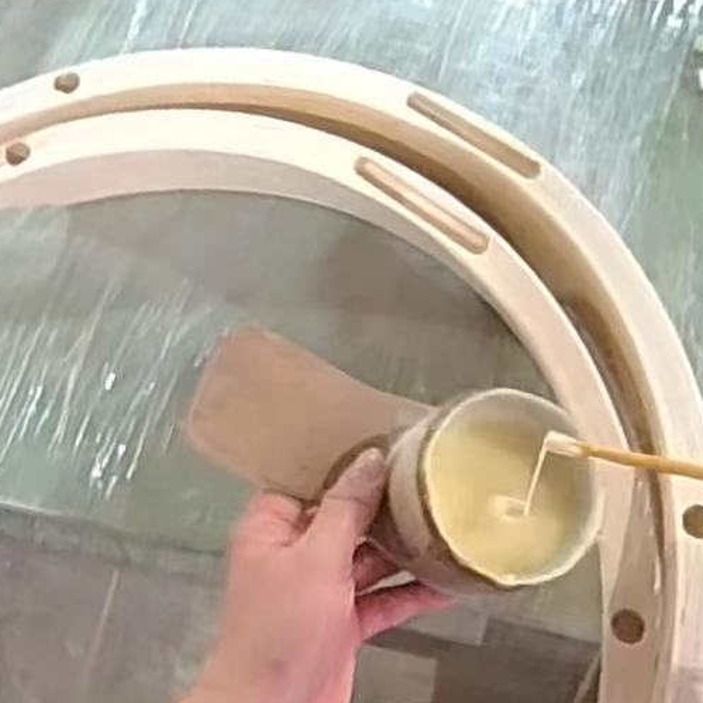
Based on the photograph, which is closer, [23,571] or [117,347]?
[117,347]

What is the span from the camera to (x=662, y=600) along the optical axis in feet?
1.558

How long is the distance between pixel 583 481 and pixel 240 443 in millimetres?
142

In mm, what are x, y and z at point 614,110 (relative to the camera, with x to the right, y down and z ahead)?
(175, -161, 686)

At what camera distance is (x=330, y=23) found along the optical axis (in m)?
0.720

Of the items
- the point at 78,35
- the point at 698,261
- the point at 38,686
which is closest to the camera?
the point at 698,261

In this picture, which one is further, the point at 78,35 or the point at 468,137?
the point at 78,35

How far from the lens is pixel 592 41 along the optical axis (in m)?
0.712

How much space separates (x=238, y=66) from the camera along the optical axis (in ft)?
1.993

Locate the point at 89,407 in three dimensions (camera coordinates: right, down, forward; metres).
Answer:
(-0.155, 0.033, 0.594)

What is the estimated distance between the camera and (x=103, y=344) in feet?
2.003

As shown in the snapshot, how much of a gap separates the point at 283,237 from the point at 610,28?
0.284m

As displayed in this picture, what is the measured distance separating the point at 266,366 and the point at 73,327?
232 mm

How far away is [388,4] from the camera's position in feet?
2.384

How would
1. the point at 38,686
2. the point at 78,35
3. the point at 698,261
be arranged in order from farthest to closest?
1. the point at 38,686
2. the point at 78,35
3. the point at 698,261

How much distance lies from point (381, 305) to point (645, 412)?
0.606ft

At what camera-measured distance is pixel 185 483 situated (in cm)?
56.2

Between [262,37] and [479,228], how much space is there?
269 mm

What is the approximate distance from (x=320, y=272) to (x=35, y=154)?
0.601 ft

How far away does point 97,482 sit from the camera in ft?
1.879

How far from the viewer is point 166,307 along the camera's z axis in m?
0.619

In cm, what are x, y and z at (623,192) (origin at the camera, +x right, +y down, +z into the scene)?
(17.4, -10.2, 65.8)

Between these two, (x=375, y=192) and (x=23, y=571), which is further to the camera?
(x=23, y=571)
